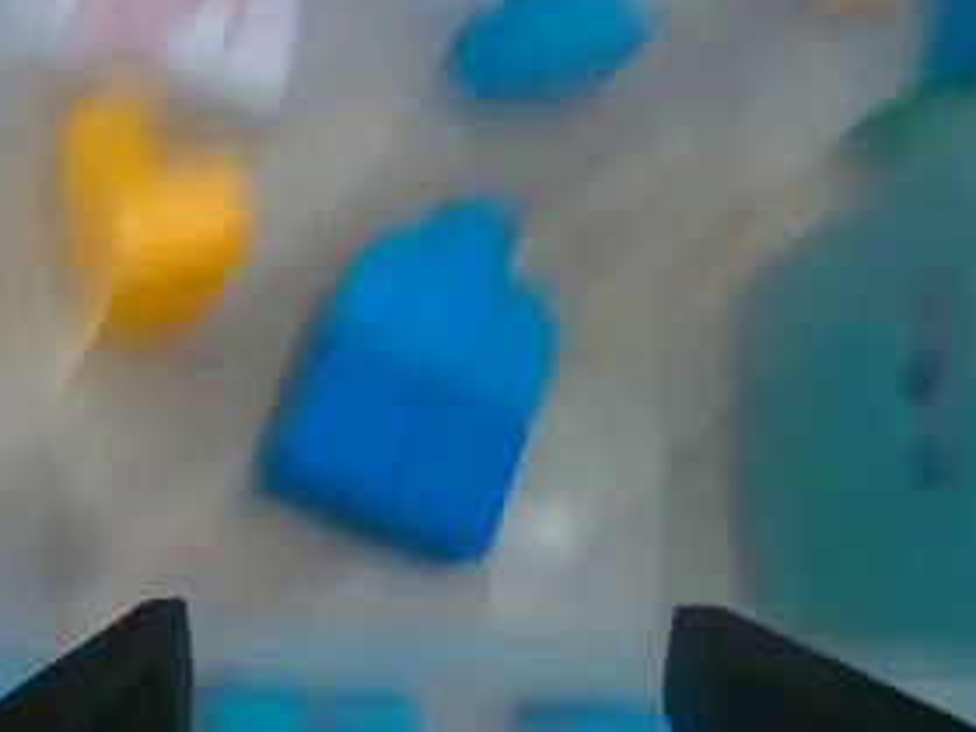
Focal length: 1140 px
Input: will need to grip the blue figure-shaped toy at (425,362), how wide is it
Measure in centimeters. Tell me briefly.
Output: Measured across, the blue figure-shaped toy at (425,362) comes to 6.7 cm.
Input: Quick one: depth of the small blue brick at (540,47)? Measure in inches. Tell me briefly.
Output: The camera sees the small blue brick at (540,47) at a depth of 13.7 in.
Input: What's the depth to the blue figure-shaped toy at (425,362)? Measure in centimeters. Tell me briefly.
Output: The blue figure-shaped toy at (425,362) has a depth from the camera of 30.8 cm.
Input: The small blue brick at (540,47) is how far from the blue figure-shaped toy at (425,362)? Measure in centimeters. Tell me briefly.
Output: The blue figure-shaped toy at (425,362) and the small blue brick at (540,47) are 11.5 cm apart.
